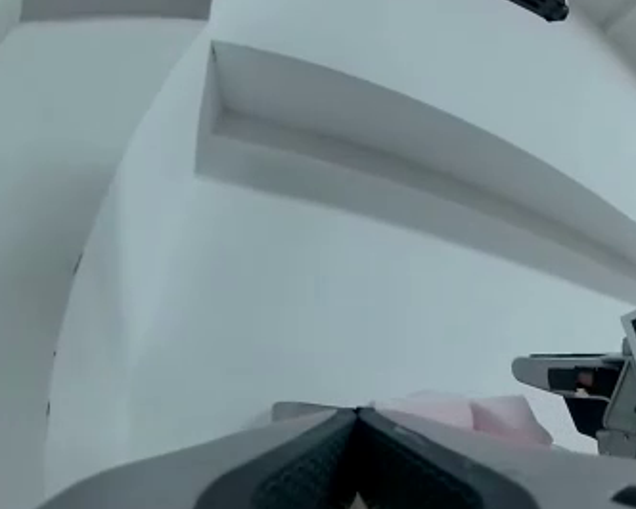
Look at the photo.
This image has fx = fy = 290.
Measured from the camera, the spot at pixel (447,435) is 7.8 centimetres away.
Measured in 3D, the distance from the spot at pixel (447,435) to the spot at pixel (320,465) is 4.2 centimetres.
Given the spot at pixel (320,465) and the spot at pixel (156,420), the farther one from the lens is the spot at pixel (156,420).
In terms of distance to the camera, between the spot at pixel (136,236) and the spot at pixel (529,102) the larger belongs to the spot at pixel (529,102).
